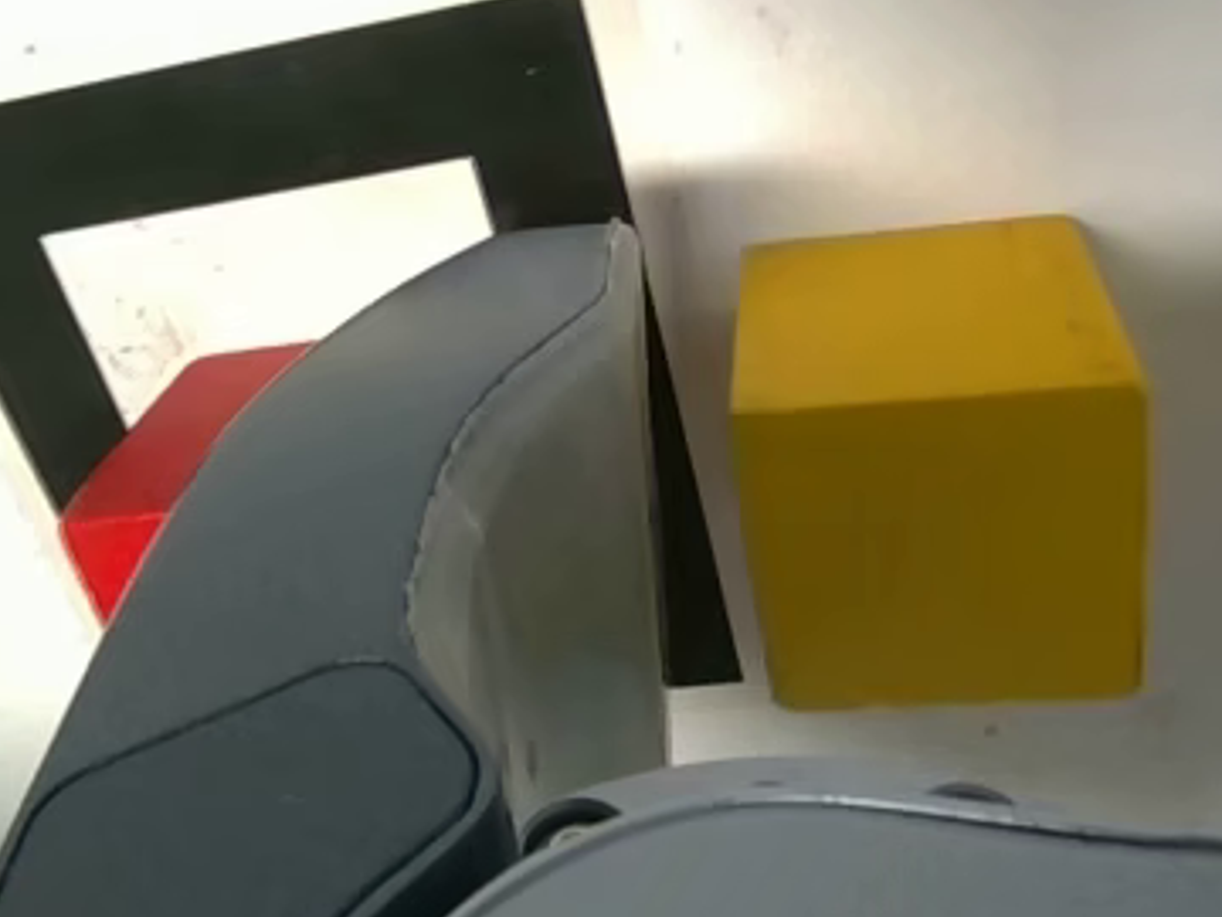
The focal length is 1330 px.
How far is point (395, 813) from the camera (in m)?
0.068
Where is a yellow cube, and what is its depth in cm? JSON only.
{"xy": [938, 456], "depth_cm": 12.6}
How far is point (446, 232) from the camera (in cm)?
17.0
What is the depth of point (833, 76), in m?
0.154
